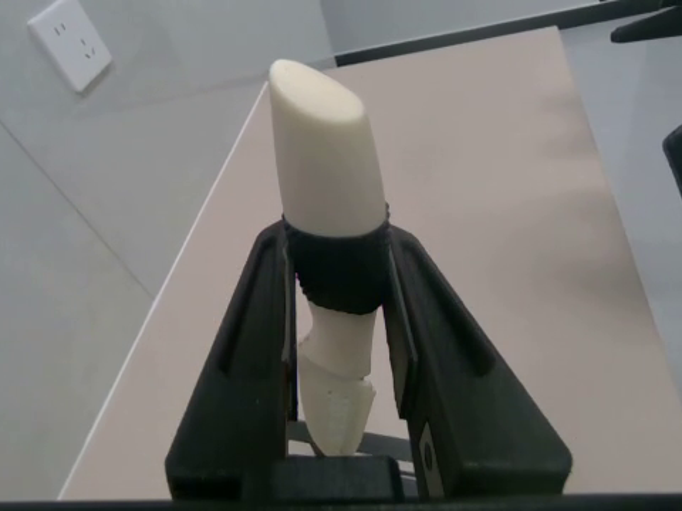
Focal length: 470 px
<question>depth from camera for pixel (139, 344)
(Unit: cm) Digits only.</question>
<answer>60.1</answer>
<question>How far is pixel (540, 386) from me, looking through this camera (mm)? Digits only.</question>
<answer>441</answer>
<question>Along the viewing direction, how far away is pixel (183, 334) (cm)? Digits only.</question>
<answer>59.4</answer>
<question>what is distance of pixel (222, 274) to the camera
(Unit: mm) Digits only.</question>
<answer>653</answer>
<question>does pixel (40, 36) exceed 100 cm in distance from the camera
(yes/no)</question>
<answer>no</answer>
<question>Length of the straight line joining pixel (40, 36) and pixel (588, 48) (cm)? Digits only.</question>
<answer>251.1</answer>
